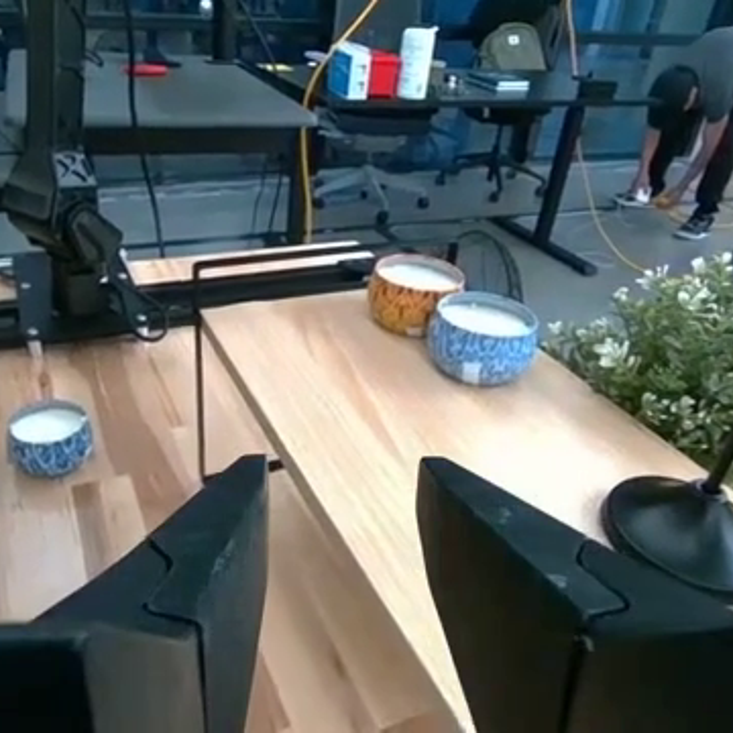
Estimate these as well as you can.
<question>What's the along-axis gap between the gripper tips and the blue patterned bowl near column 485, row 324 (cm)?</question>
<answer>27.0</answer>
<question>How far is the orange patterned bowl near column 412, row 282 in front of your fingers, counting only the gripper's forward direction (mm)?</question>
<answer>316</answer>
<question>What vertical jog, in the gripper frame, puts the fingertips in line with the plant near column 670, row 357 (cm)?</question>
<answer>6.4 down</answer>
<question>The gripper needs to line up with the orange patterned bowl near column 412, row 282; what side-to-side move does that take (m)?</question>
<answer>0.065 right</answer>
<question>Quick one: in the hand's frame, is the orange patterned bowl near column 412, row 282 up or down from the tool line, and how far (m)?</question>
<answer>0.040 down</answer>
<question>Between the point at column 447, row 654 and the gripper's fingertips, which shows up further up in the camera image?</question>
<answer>the gripper's fingertips</answer>
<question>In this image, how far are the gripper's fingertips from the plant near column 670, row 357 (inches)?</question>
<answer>12.5</answer>
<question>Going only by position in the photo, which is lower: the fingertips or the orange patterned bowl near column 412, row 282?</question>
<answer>the fingertips</answer>
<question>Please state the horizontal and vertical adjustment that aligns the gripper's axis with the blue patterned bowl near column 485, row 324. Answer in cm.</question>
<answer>10.0 right, 5.5 down</answer>
